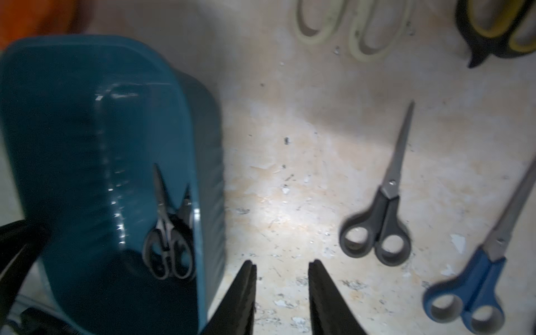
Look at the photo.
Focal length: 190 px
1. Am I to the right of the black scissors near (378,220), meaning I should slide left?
nope
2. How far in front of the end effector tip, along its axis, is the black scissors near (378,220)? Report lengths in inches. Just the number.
2.8
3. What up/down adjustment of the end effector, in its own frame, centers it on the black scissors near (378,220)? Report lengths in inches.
down: 1.2
